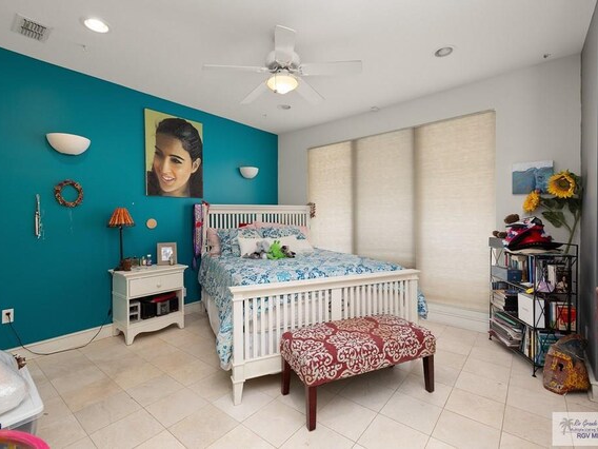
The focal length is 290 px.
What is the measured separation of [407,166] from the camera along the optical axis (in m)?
3.76

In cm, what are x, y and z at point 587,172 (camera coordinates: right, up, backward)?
(229, 41, -238)

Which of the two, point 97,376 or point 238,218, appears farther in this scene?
point 238,218

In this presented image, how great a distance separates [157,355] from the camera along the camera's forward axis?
2.70 m

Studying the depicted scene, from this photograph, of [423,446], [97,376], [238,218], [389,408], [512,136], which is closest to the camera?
[423,446]

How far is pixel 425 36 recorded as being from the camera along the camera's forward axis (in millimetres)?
2388

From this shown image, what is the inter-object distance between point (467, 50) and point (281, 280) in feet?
8.35

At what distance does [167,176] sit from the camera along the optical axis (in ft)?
11.9

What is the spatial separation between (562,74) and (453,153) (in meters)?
1.08

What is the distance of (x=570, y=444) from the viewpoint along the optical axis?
5.42ft

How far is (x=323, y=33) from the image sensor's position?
2.31 meters

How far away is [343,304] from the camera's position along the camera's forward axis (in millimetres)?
2372

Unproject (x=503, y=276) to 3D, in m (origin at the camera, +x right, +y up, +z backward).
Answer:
(1.84, -0.47, -2.69)

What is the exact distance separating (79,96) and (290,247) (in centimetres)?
269

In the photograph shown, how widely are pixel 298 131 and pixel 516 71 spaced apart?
288 cm

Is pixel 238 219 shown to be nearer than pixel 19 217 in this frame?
No

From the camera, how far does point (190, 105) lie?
3.78 m

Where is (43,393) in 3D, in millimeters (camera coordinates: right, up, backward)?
(-1842, -1218, -2091)

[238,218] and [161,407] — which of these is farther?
[238,218]

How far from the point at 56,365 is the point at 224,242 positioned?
190cm

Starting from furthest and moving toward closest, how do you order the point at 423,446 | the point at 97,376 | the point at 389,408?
the point at 97,376 → the point at 389,408 → the point at 423,446

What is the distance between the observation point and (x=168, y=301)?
10.6ft

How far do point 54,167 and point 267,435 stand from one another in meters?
2.99
